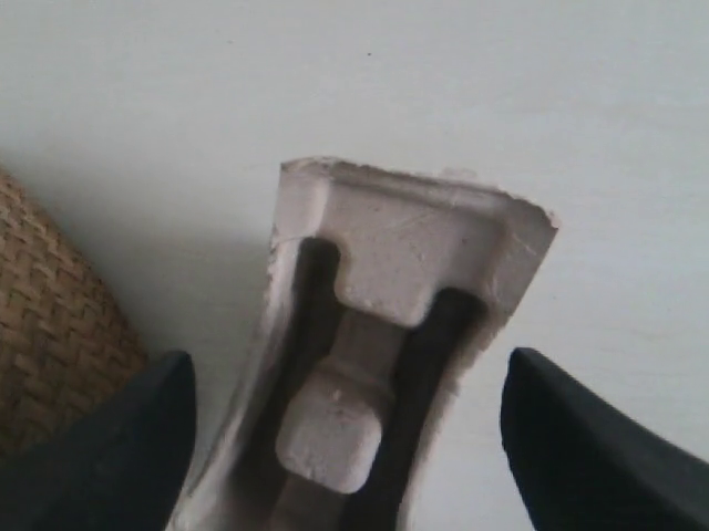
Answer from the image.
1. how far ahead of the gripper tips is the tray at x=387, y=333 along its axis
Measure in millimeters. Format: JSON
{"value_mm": 26}
